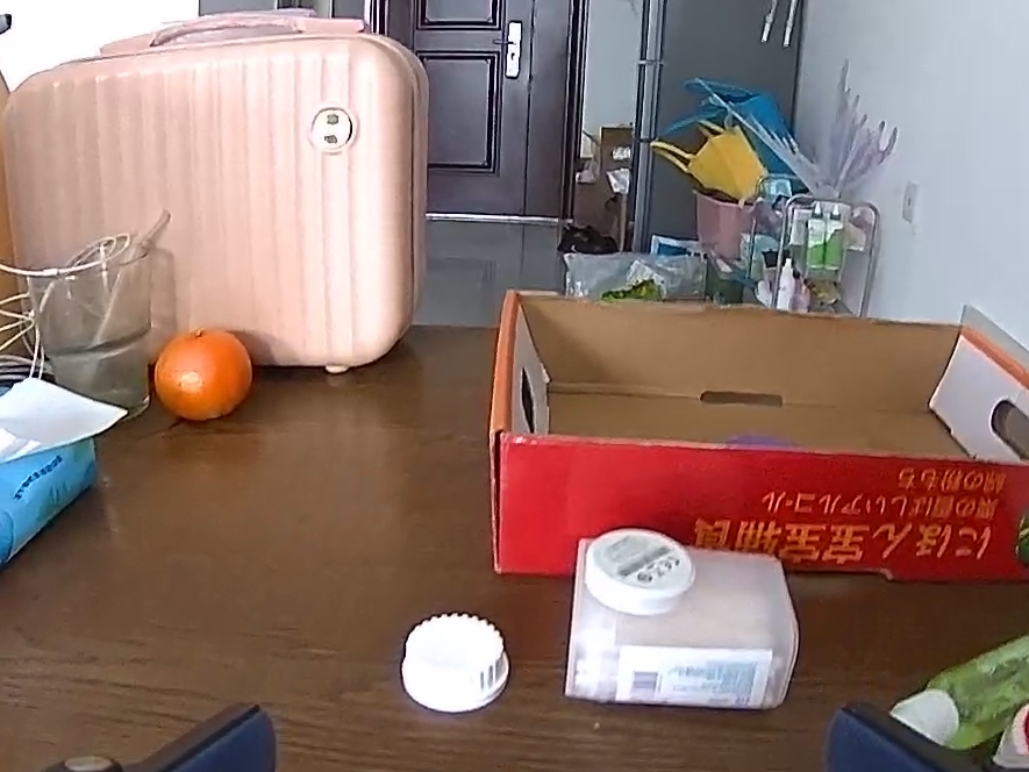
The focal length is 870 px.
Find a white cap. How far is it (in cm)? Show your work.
Location: (451, 653)
Edges: (402, 664), (508, 664)
Apparent span = 508 − 402 = 106 px
Physical span ≈ 4.0 cm
Depth = focal length × physical span ÷ apparent span = 870 × 4.0 ÷ 106 = 32.8 cm
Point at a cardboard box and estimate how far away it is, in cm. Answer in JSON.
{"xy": [851, 480], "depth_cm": 37.3}
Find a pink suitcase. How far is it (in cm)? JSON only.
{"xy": [277, 134], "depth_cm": 50.5}
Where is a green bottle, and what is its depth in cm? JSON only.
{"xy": [967, 706], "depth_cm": 29.0}
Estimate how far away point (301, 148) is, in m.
0.51
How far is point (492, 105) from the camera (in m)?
4.45
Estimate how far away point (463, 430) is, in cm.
53.0
